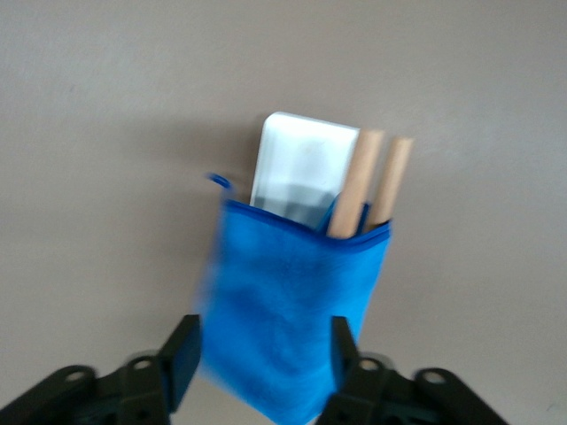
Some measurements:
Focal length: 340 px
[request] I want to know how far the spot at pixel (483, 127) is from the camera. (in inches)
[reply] The spot at pixel (483, 127) sits about 14.7in away.
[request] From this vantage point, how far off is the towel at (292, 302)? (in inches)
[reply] 8.6in, roughly.
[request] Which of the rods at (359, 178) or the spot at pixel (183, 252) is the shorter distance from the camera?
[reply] It's the rods at (359, 178).
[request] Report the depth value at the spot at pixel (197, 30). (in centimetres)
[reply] About 28.0cm from the camera.
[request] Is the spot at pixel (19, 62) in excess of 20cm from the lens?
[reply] Yes
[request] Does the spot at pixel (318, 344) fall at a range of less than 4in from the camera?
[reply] No
